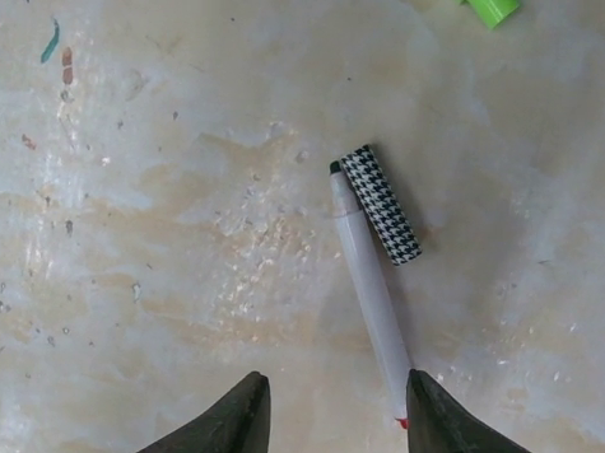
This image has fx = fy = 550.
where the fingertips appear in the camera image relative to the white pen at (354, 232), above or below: below
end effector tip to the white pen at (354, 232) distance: 1.8 inches
